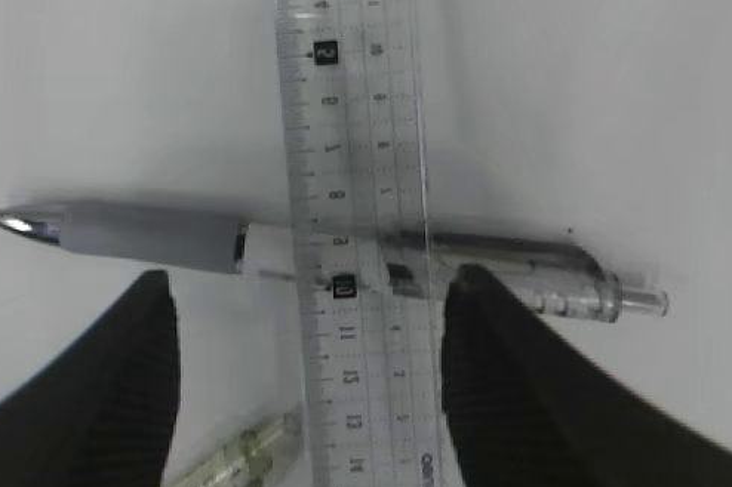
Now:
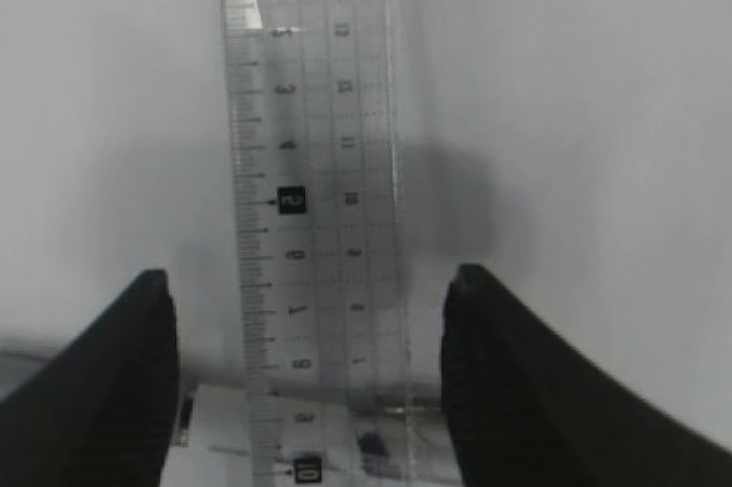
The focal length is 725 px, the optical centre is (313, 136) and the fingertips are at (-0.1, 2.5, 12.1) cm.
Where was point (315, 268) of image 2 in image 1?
[347, 112]
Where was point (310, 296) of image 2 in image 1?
[343, 137]
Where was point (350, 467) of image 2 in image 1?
[380, 284]
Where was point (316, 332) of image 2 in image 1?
[349, 167]
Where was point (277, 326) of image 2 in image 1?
[316, 162]
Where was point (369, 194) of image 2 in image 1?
[392, 45]
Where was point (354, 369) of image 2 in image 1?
[382, 198]
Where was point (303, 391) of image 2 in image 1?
[338, 219]
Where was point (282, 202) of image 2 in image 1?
[317, 54]
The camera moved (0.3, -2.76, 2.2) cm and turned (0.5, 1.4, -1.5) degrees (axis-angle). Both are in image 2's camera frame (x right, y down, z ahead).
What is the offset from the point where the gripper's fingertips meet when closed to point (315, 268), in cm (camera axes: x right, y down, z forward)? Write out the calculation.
In image 1: (347, 112)
Lens distortion: small
Corrected for the turn = (347, 112) rotated by (-0.5, -1.4, 1.5) degrees = (330, 119)
Disparity in y = 119 − 268 = -149 px
Pixels from centre = 119 − 136 = -17 px
Depth = (focal length × move down − pixels from centre × move ahead) / disparity = (725 × (-2.76) − (-17) × 2.2) / (-149) = (-2001 − (-37.4)) / (-149) = -1963.6 / (-149) = 13.2 cm
Right of the camera = (x − centre x) × depth / focal length = (315 − 313) × 13.2 / 725 = 0.0 cm
Down from the camera = (y − centre y) × depth / focal length = (268 − 136) × 13.2 / 725 = 2.4 cm
From the fingertips = (right, down, depth) − fingertips = (0.0, 2.4, 13.2) − (-0.1, 2.5, 12.1) = (0.1, -0.1, 1.1) cm
Between the fingers? maybe
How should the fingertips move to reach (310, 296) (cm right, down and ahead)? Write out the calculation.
In image 1: (343, 137)
Lens distortion: small
Corrected for the turn = (343, 137) rotated by (-0.5, -1.4, 1.5) degrees = (325, 144)
Disparity in y = 144 − 296 = -152 px
Pixels from centre = 144 − 136 = 8 px
Depth = (focal length × move down − pixels from centre × move ahead) / disparity = (725 × (-2.76) − 8 × 2.2) / (-152) = (-2001 − 17.6) / (-152) = -2018.6 / (-152) = 13.3 cm
Right of the camera = (x − centre x) × depth / focal length = (310 − 313) × 13.3 / 725 = -0.1 cm
Down from the camera = (y − centre y) × depth / focal length = (296 − 136) × 13.3 / 725 = 2.9 cm
From the fingertips = (right, down, depth) − fingertips = (-0.1, 2.9, 13.3) − (-0.1, 2.5, 12.1) = (0.0, 0.4, 1.2) cm
Between the fingers? maybe
